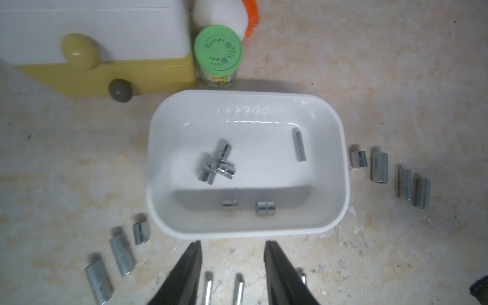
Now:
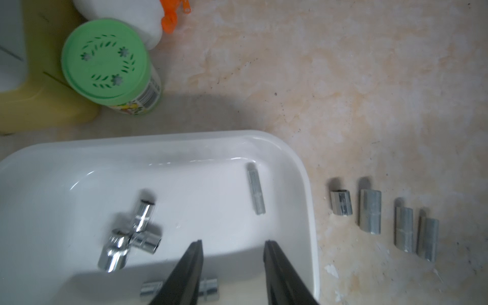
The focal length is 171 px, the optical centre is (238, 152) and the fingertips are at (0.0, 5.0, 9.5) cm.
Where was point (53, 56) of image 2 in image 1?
[190, 44]
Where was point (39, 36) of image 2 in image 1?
[190, 31]
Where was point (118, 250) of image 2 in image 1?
[212, 169]
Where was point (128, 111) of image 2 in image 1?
[219, 84]
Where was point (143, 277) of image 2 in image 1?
[220, 197]
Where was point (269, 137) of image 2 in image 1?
[317, 99]
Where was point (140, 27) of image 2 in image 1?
[235, 32]
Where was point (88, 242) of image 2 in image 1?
[185, 169]
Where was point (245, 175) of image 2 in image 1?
[291, 135]
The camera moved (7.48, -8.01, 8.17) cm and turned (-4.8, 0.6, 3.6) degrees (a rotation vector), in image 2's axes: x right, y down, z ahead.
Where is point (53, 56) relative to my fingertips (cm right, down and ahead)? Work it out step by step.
In image 1: (190, 44)
Lens distortion: small
Corrected for the turn = (190, 44) rotated by (4.8, -0.6, -3.6) degrees = (178, 26)
Parallax in x = 178 - 53 = 125 px
Pixels from centre = 178 - 238 = -60 px
Depth = (focal length * move right - pixels from centre * move ahead) / parallax = (171 * 7.48 - (-60) * 8.17) / 125 = (1279.08 - (-490.2)) / 125 = 1769.28 / 125 = 14.2 cm
Right of the camera ≈ -15.3 cm
Down from the camera ≈ -7.5 cm
From the fingertips = (right, down, depth) - fingertips = (-15.3, -7.5, 14.2) - (0.0, 5.0, 9.5) = (-15.3, -12.5, 4.7) cm
Between the fingers? no
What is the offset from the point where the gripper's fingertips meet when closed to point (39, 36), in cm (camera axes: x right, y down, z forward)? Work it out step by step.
In image 1: (190, 31)
Lens distortion: small
Corrected for the turn = (190, 31) rotated by (4.8, -0.6, -3.6) degrees = (176, 11)
Parallax in x = 176 - 39 = 137 px
Pixels from centre = 176 - 238 = -62 px
Depth = (focal length * move right - pixels from centre * move ahead) / parallax = (171 * 7.48 - (-62) * 8.17) / 137 = (1279.08 - (-506.54)) / 137 = 1785.62 / 137 = 13.0 cm
Right of the camera ≈ -15.1 cm
Down from the camera ≈ -8.3 cm
From the fingertips = (right, down, depth) - fingertips = (-15.1, -8.3, 13.0) - (0.0, 5.0, 9.5) = (-15.1, -13.3, 3.5) cm
Between the fingers? no
